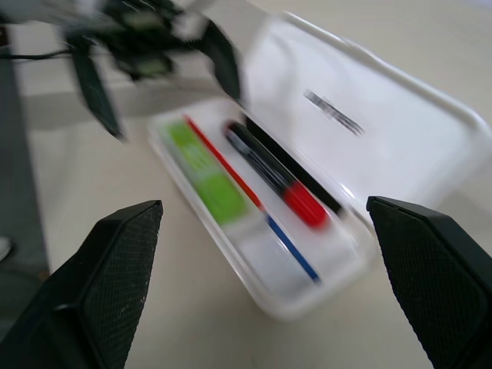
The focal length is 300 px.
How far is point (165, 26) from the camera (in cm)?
21.4
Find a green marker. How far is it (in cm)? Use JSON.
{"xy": [216, 190], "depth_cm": 22.9}
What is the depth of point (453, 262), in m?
0.06
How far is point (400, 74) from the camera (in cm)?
18.9
